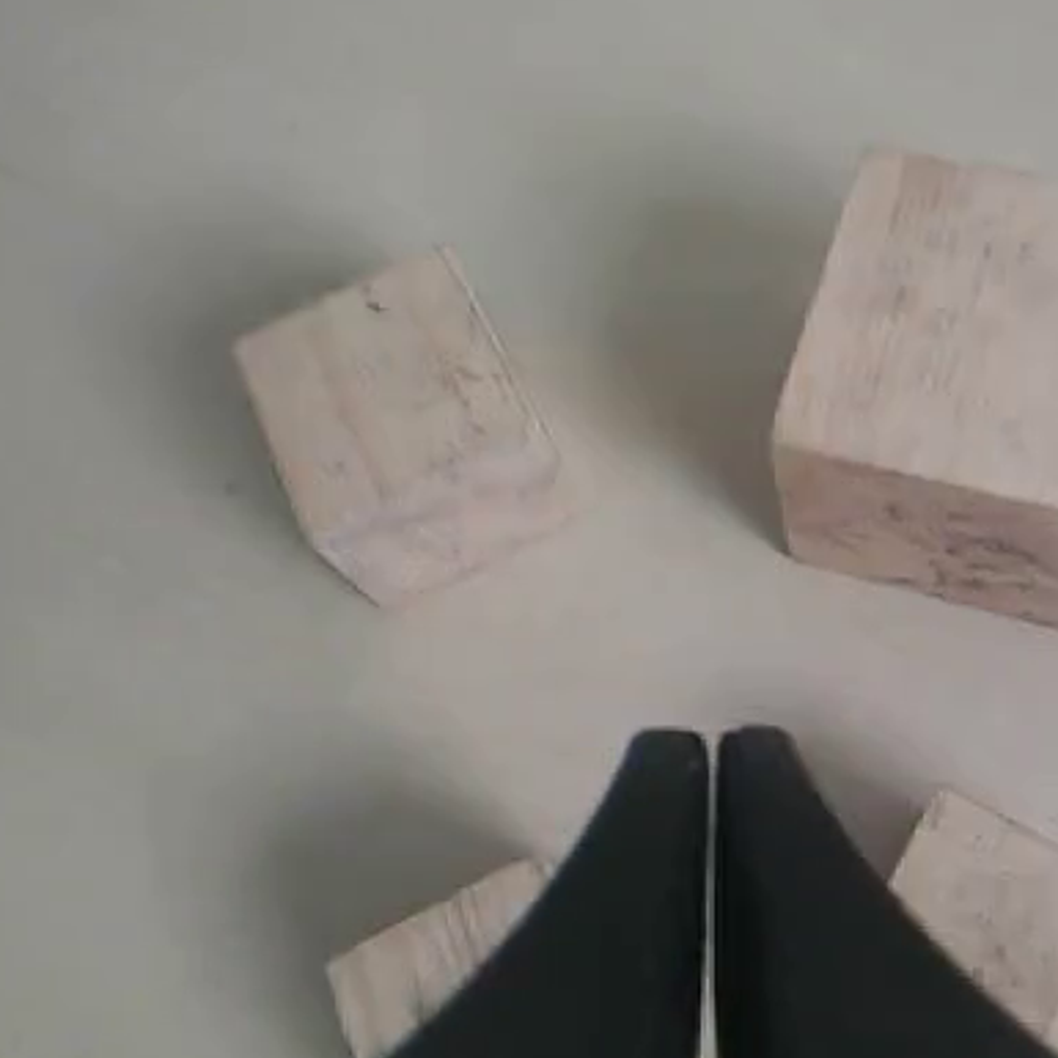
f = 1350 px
Input: After releasing the second-largest cube at pixel (402, 424), which way in the camera image should the wrist move to get to the smallest cube at pixel (1009, 908), right or left?
Output: right
Input: Does a rightward nudge carry the smallest cube at pixel (1009, 908) toward the centre or away from the centre of the image?
Output: away from the centre
Input: Suppose the picture is mirrored top-to-bottom. Is the second-largest cube at pixel (402, 424) then to the left or right of the largest cube at pixel (996, 380)?
Output: left
